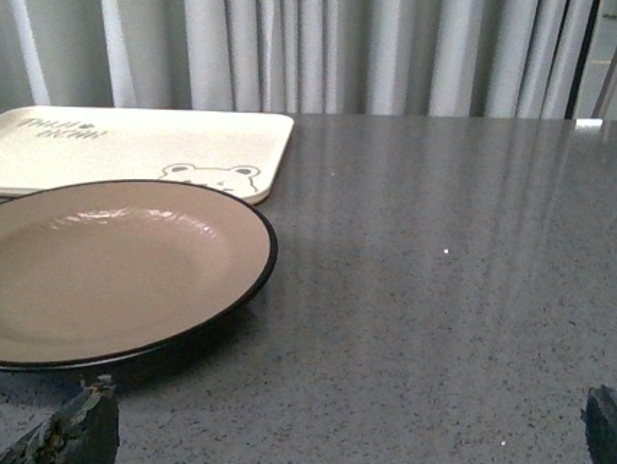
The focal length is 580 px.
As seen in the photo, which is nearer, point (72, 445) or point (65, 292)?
point (72, 445)

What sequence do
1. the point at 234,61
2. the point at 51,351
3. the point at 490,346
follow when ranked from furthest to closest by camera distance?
the point at 234,61 → the point at 490,346 → the point at 51,351

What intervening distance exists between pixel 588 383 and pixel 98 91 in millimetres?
763

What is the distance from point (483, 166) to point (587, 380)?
359 millimetres

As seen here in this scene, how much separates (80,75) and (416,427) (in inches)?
28.91

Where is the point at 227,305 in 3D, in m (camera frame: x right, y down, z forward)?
(-0.044, 0.040, 0.309)

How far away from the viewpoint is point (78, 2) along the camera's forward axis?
31.07 inches

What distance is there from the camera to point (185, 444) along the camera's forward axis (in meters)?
0.274

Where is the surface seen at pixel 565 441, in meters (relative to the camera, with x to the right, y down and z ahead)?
(0.127, 0.104, 0.280)

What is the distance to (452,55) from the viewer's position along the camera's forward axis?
0.783 meters

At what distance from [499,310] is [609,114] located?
2.005 feet

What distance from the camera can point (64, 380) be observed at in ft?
1.035

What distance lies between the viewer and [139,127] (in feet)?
2.419

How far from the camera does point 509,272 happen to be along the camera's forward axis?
432mm

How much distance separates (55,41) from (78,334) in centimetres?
60.3

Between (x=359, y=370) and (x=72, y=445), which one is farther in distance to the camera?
(x=359, y=370)

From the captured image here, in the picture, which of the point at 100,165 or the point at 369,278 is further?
the point at 100,165

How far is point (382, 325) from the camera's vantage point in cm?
36.8

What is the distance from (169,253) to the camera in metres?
0.404

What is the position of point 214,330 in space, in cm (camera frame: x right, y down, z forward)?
(-6.0, 6.2, 36.0)

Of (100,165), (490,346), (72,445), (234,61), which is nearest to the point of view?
(72,445)

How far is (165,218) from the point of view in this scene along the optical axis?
43.3 centimetres

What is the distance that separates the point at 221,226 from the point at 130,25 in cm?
47.8
